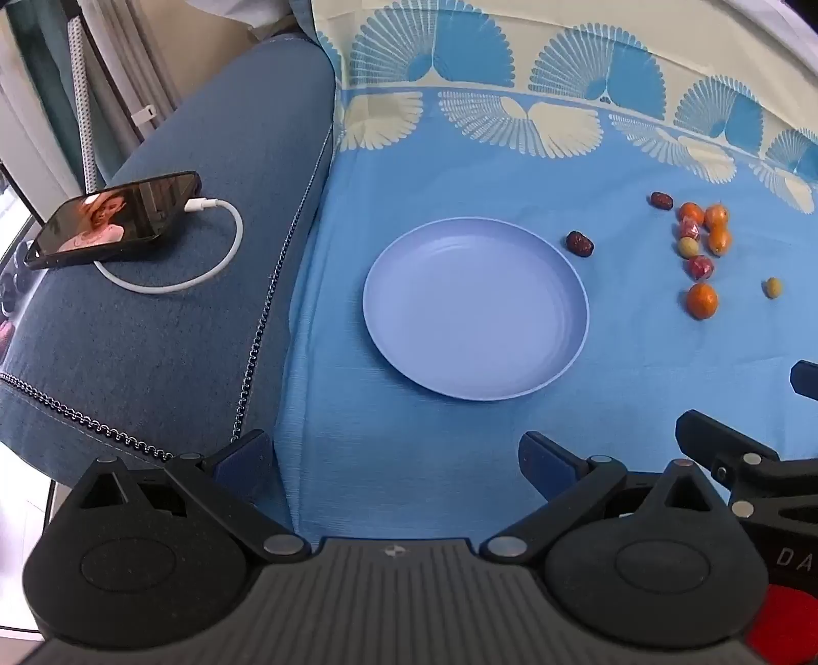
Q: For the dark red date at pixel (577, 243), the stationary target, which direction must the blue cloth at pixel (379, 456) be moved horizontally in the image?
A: Right.
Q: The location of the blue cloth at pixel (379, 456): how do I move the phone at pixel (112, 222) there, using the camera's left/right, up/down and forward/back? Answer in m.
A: Right: 0.186 m / down: 0.169 m / forward: 0.077 m.
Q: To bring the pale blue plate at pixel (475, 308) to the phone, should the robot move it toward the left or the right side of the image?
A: Left.
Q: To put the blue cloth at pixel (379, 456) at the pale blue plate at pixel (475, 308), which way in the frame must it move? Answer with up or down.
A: Up.
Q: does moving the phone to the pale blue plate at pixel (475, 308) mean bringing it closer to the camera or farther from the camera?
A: Farther.
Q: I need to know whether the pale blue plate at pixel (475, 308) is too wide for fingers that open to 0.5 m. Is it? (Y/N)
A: N.
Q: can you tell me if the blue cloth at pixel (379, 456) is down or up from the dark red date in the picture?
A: Down.
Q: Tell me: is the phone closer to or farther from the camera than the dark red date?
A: Closer.
